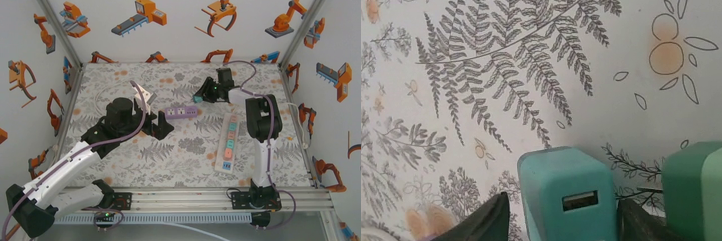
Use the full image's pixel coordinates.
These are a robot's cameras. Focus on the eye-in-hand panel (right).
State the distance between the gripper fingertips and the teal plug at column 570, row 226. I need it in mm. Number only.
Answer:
15
